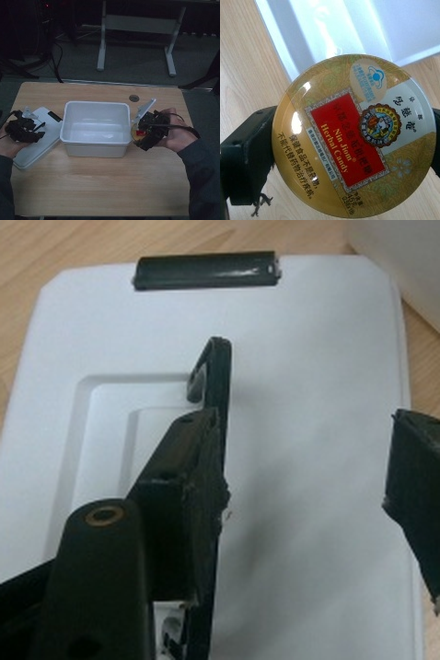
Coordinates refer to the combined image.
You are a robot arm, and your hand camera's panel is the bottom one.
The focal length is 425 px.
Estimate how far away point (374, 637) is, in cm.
14.8
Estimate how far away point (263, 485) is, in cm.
16.9
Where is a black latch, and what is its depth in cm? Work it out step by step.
Pixel: (207, 271)
Edge pixels: (135, 274), (278, 268)
Span in the image = √((278 - 135)² + (274 - 268)²) = 143 px
Real span ≈ 6.8 cm
Depth = focal length · real span / span in the image = 425 · 6.8 / 143 = 20.2 cm
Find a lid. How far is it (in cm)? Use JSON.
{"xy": [312, 392], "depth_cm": 17.8}
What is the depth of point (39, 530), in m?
0.171
